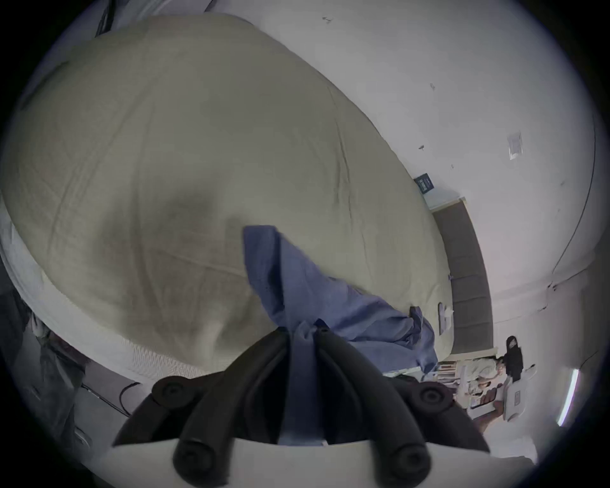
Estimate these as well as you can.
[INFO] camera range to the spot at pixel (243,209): 7.7 inches.
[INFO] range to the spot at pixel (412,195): 33.4 inches.
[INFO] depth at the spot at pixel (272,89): 11.8 inches.
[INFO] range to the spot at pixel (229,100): 8.5 inches.
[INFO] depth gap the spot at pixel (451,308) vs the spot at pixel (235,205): 24.4 inches.
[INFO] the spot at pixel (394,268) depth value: 16.3 inches.
